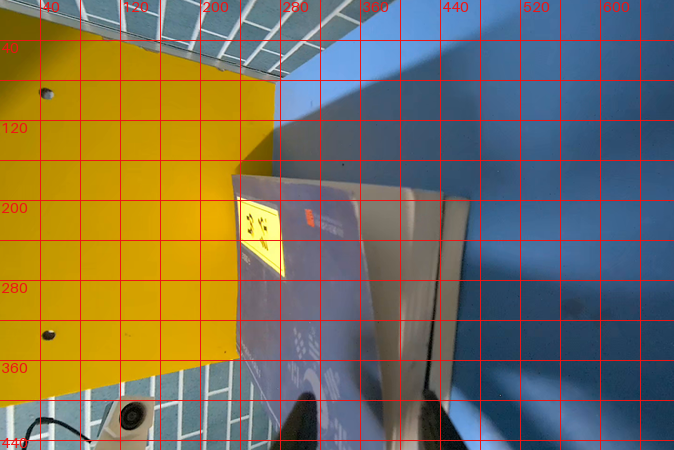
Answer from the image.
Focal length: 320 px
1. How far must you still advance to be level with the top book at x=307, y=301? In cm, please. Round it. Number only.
3
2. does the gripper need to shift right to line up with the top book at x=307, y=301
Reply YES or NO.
NO
